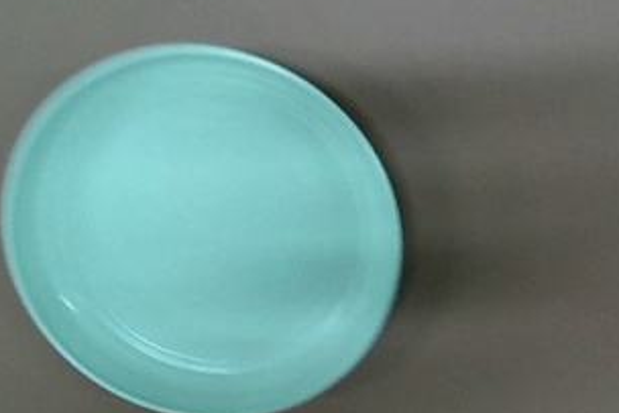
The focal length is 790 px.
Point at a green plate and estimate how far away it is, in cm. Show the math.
Location: (204, 216)
Opposite edges: (18, 140), (384, 323)
Apparent size = √((384 - 18)² + (323 - 140)²) = 409 px
Actual size ≈ 20.2 cm
Distance from the camera = focal length · actual size / apparent size = 790 · 20.2 / 409 = 39.0 cm
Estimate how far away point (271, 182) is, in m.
0.409
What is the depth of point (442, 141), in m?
0.407
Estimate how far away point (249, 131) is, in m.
0.402
